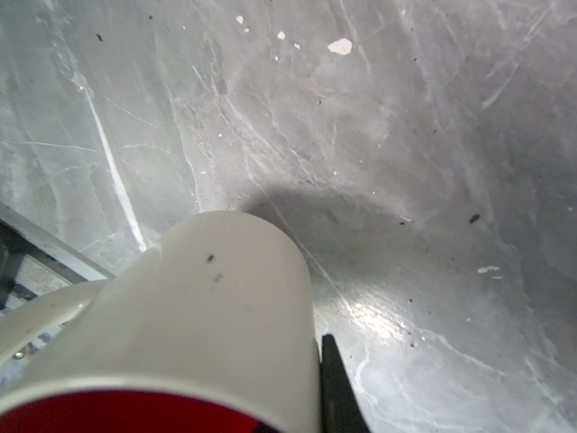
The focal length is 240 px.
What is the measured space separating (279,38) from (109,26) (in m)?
0.113

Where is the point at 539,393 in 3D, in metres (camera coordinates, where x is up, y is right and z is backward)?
(-0.098, 0.148, -0.133)

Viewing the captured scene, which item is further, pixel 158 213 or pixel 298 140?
pixel 158 213

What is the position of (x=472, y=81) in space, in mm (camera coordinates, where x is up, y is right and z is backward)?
(70, 102, -124)

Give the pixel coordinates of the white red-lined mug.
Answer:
(208,300)

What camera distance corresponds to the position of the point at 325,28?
13.7 cm

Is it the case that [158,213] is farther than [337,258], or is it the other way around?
[158,213]

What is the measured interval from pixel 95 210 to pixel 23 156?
0.063 metres

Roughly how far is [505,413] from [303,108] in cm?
21.1

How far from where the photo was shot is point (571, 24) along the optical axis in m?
0.112

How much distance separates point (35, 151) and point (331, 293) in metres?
0.221

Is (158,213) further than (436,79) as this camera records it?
Yes

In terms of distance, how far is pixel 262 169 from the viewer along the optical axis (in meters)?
0.152

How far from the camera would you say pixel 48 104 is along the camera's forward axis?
0.177 m

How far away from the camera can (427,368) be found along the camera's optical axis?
0.144 meters

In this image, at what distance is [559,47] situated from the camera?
114 mm

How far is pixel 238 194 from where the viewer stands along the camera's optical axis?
157mm

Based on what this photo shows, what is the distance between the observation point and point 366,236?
144 mm
